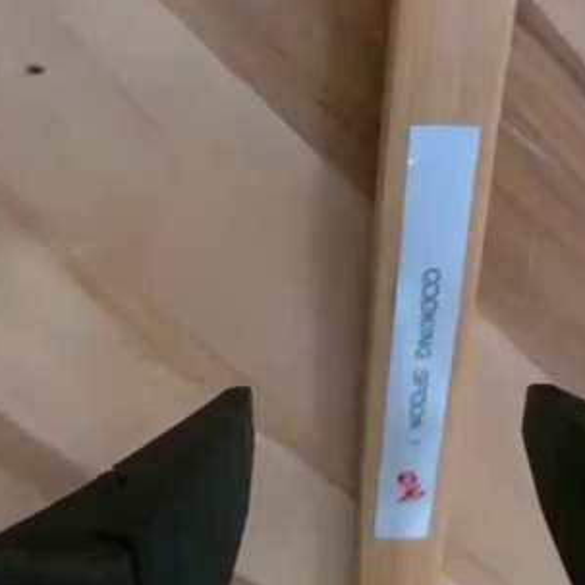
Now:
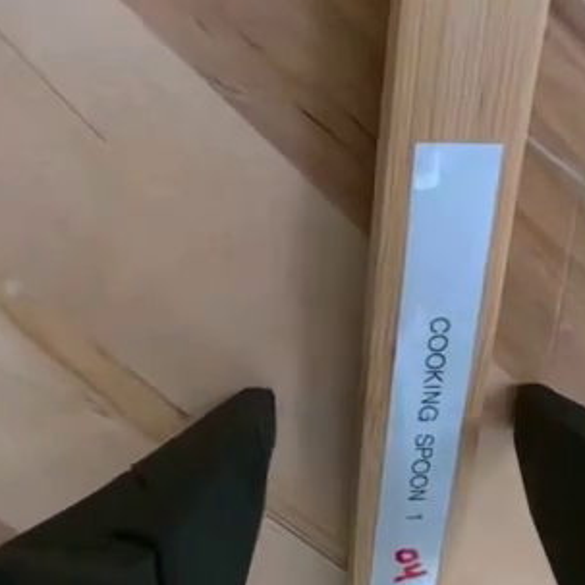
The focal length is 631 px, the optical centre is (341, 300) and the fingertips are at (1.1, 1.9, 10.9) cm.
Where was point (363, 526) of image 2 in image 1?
[370, 456]
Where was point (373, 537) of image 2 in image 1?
[378, 465]
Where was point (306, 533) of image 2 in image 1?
[321, 467]
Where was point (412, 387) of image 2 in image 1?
[410, 329]
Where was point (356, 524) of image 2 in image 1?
[364, 455]
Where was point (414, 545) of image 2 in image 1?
[413, 468]
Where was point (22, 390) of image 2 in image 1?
[86, 342]
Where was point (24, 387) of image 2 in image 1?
[87, 339]
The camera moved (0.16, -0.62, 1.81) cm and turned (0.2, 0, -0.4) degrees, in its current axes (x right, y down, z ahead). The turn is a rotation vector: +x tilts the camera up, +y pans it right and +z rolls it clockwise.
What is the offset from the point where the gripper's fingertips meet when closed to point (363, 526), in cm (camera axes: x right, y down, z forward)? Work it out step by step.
Same point in image 1: (370, 456)
Lens distortion: small
Without the rotation = (370, 456) rotated by (-0.2, 0, 0.4) degrees = (369, 459)
Parallax in y = 459 − 526 = -67 px
Pixels from centre = 459 − 300 = 159 px
Depth = (focal length × move down − pixels from centre × move ahead) ÷ parallax = (631 × (-0.62) − 159 × 1.81) ÷ (-67) = (-391.22 − 287.79) ÷ (-67) = -679.01 ÷ (-67) = 10.1 cm
Right of the camera = (x − centre x) × depth ÷ focal length = (363 − 341) × 10.1 ÷ 631 = 0.4 cm
Down from the camera = (y − centre y) × depth ÷ focal length = (526 − 300) × 10.1 ÷ 631 = 3.6 cm
From the fingertips = (right, down, depth) − fingertips = (0.4, 3.6, 10.1) − (1.1, 1.9, 10.9) = (-0.7, 1.7, -0.8) cm
Between the fingers? maybe
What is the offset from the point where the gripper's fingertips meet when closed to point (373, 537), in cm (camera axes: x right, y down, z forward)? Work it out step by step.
Same point in image 1: (378, 465)
Lens distortion: small
Without the rotation = (378, 465) rotated by (-0.2, 0, 0.4) degrees = (377, 468)
Parallax in y = 468 − 537 = -69 px
Pixels from centre = 468 − 300 = 168 px
Depth = (focal length × move down − pixels from centre × move ahead) ÷ parallax = (631 × (-0.62) − 168 × 1.81) ÷ (-69) = (-391.22 − 304.08) ÷ (-69) = -695.3 ÷ (-69) = 10.1 cm
Right of the camera = (x − centre x) × depth ÷ focal length = (373 − 341) × 10.1 ÷ 631 = 0.5 cm
Down from the camera = (y − centre y) × depth ÷ focal length = (537 − 300) × 10.1 ÷ 631 = 3.8 cm
From the fingertips = (right, down, depth) − fingertips = (0.5, 3.8, 10.1) − (1.1, 1.9, 10.9) = (-0.6, 1.9, -0.8) cm
Between the fingers? maybe
